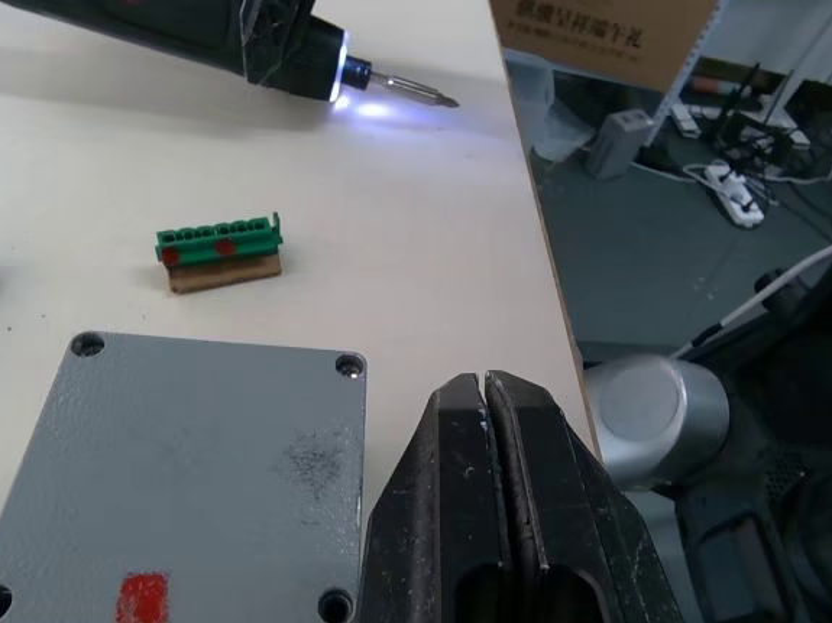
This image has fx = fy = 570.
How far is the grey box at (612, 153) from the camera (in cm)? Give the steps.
True size ≈ 17.7 cm
Edge pixels: (600, 178), (635, 109)
Apparent size = sqrt((635 - 600)^2 + (178 - 109)^2) = 77 px
Depth = focal length * true size / apparent size = 570 * 17.7 / 77 = 131.0 cm
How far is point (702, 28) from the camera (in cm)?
124.8
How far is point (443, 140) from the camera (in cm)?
31.7
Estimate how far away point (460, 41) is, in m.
0.387
